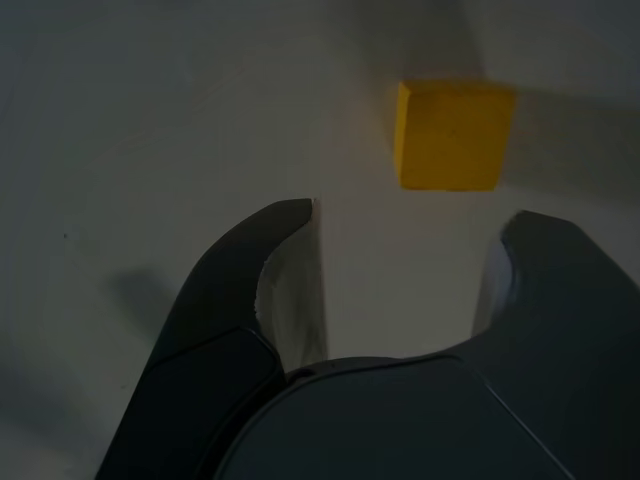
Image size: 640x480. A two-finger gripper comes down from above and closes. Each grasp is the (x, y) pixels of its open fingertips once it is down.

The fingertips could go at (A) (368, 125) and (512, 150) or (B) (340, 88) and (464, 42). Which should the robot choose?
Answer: A

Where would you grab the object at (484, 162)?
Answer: [[373, 126], [513, 129]]

